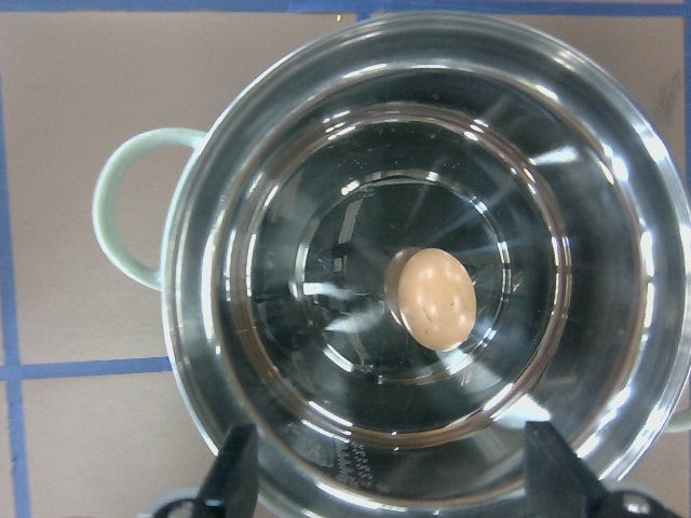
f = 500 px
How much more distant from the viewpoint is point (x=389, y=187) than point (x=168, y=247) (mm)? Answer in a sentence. Compared with point (x=168, y=247), point (x=389, y=187) is farther from the lens by 93mm.
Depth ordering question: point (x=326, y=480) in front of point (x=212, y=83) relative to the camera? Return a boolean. True
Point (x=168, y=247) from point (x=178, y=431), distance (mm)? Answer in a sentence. The distance separating point (x=168, y=247) and point (x=178, y=431) is roughly 177mm.
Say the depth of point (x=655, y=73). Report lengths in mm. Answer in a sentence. The distance from the camera to point (x=655, y=73) is 353mm.
